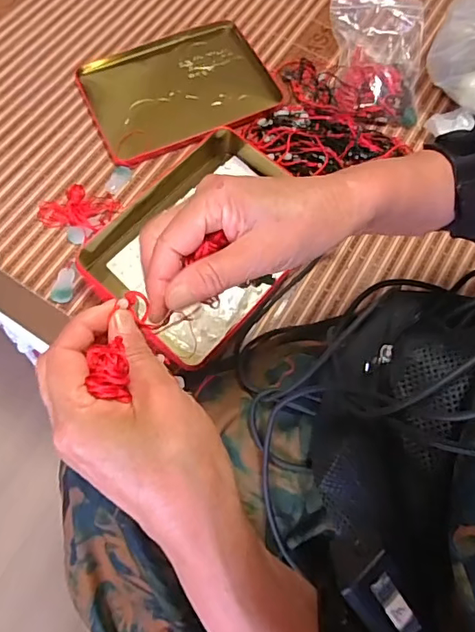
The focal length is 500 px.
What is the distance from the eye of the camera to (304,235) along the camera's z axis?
0.912ft

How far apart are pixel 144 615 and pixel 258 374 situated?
0.230 m

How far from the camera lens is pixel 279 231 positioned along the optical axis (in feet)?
0.900

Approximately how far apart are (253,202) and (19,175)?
0.449 meters

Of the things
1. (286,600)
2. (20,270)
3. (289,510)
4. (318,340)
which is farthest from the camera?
(20,270)

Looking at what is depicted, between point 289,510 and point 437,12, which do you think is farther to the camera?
point 437,12

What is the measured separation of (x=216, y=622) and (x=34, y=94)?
64.9cm

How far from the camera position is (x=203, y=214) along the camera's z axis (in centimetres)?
27.3

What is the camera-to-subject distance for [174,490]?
9.44 inches

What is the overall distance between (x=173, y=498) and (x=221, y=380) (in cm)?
23.8

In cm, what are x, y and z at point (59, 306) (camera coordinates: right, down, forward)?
(-19.7, -1.5, 55.5)

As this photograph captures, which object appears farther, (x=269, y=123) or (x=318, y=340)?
(x=269, y=123)

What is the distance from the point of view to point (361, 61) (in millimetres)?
645

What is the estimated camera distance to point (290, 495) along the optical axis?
44.6cm

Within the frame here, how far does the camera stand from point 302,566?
0.439 meters

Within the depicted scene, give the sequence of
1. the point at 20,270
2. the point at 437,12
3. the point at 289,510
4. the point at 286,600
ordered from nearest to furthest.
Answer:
1. the point at 286,600
2. the point at 289,510
3. the point at 20,270
4. the point at 437,12

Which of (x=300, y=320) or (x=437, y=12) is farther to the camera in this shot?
(x=437, y=12)

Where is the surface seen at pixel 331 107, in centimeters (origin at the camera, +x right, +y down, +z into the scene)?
(12.2, -27.7, 63.0)

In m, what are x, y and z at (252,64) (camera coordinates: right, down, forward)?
(0.020, -0.356, 0.664)

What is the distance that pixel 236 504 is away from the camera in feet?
0.821

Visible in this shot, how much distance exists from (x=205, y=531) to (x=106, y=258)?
0.399 m

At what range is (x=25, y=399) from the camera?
40.65 inches

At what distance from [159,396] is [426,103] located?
594 mm
